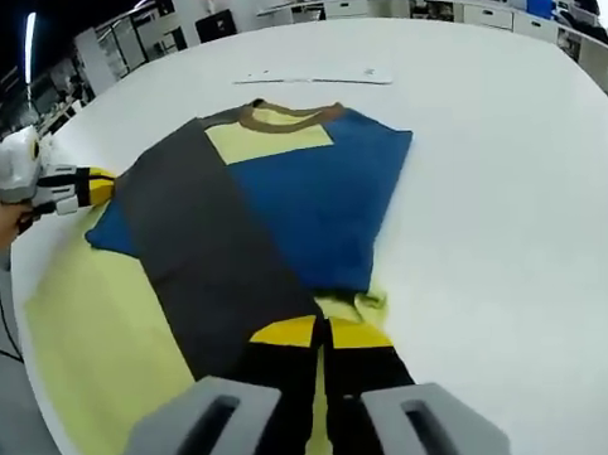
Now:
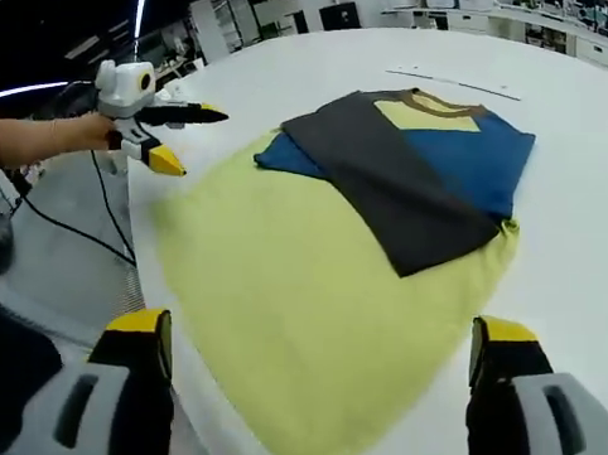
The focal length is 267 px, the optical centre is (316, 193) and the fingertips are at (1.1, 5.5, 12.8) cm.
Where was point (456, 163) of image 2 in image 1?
[293, 203]
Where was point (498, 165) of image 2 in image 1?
[355, 194]
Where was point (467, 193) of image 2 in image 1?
[305, 255]
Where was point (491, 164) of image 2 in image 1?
[343, 194]
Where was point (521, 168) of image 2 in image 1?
[390, 191]
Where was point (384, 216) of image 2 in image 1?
[188, 315]
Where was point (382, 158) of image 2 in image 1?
[197, 216]
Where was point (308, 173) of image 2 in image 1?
[126, 253]
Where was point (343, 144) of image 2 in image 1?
[160, 203]
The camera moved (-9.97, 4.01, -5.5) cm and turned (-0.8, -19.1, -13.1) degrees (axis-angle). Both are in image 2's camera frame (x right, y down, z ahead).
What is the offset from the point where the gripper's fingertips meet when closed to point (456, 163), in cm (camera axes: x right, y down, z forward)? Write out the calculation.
In image 1: (293, 203)
Lens distortion: too large to triangulate
Estimated depth ≈ 24.6 cm
Right of the camera ≈ 14.3 cm
Down from the camera ≈ -3.1 cm
From the fingertips = (right, down, depth) - fingertips = (14.3, -3.1, 24.6) - (1.1, 5.5, 12.8) = (13.2, -8.6, 11.8) cm
Would closing now pinch that exact spot? no
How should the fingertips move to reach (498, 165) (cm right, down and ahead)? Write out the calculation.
In image 1: (355, 194)
Lens distortion: too large to triangulate
Estimated depth ≈ 22.4 cm
Right of the camera ≈ 18.4 cm
Down from the camera ≈ -2.8 cm
From the fingertips = (right, down, depth) - fingertips = (18.4, -2.8, 22.4) - (1.1, 5.5, 12.8) = (17.3, -8.3, 9.6) cm
Would closing now pinch that exact spot? no
